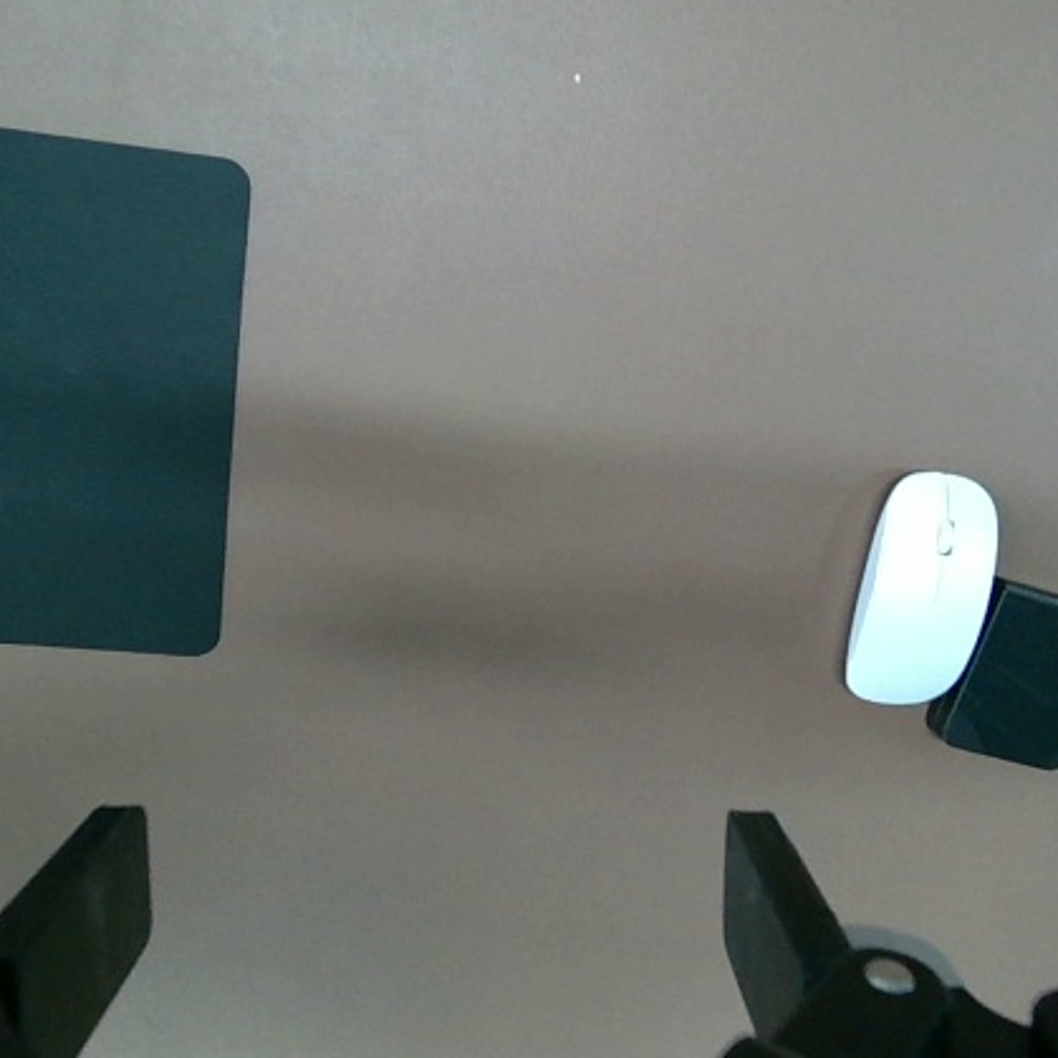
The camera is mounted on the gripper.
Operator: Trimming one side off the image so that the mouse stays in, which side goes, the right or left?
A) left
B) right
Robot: A)
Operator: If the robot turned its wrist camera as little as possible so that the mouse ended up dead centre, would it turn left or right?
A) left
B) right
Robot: B)
